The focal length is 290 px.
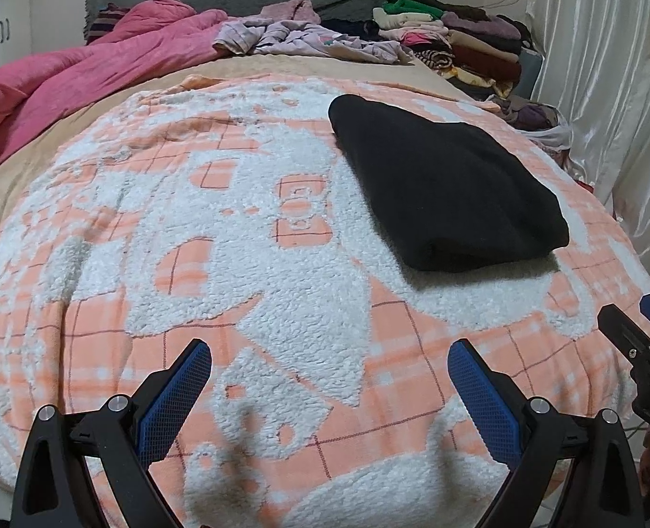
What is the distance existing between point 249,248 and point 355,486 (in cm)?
17.5

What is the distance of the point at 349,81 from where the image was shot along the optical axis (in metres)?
0.587

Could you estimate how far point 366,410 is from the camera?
0.151 meters

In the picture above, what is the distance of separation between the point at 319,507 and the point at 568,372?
0.712 feet

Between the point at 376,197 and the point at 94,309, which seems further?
the point at 376,197

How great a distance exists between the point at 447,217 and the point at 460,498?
18.8 centimetres

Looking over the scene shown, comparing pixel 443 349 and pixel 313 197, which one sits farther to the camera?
pixel 313 197

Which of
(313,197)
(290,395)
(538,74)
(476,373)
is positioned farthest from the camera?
(538,74)

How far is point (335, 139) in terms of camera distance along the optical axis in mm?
349

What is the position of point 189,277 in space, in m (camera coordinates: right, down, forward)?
(-0.094, 0.010, 0.189)

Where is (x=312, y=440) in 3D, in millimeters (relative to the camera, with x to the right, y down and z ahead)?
(-7, 95, 138)

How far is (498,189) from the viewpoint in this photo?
224mm

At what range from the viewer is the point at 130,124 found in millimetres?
359

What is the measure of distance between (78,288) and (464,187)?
1.049ft

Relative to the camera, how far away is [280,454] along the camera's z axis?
131 millimetres

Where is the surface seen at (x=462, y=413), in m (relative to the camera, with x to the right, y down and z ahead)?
(0.085, 0.093, 0.150)

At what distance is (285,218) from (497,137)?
50.2 cm

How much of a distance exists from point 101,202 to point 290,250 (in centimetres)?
20.5

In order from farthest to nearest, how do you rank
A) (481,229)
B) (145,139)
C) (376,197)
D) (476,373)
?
(145,139) > (376,197) > (481,229) > (476,373)

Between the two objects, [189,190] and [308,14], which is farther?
[308,14]

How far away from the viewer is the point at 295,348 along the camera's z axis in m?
0.167

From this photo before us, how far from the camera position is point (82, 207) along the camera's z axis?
0.219 meters

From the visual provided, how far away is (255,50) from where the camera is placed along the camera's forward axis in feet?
2.585
